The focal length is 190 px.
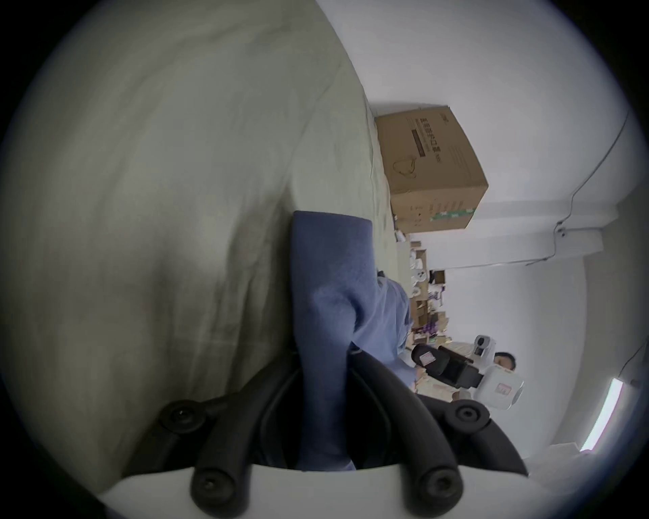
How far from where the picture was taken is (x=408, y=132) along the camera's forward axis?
833 mm

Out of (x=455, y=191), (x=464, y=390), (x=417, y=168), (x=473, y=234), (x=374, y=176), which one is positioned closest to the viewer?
(x=464, y=390)

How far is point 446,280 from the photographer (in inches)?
104.95

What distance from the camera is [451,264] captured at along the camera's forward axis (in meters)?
2.619

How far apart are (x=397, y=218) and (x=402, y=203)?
0.160m

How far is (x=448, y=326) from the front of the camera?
2.581 m

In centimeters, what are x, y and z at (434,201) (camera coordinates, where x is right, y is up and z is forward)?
(53.2, 28.8, 81.0)

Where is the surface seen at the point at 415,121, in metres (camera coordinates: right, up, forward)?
(0.519, 0.791, 0.826)

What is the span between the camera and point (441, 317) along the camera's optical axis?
2.200m

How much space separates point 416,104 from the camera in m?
0.797

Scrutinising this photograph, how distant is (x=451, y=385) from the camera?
8.05 inches

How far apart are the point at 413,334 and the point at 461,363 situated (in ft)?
5.814

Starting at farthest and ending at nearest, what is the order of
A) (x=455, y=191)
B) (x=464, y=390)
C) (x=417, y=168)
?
(x=417, y=168)
(x=455, y=191)
(x=464, y=390)

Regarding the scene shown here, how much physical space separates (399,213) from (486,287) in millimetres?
2687

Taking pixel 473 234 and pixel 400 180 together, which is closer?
pixel 400 180

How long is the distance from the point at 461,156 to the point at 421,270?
621 millimetres

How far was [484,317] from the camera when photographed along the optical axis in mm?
2320

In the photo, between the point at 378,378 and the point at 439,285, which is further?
the point at 439,285

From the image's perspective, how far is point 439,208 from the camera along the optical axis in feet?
2.845

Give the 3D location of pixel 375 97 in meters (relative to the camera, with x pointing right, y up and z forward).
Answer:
(0.286, 0.915, 0.799)

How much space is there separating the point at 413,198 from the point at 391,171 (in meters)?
0.167

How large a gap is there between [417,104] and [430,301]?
235.7 centimetres

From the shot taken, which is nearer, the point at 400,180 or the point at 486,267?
the point at 400,180
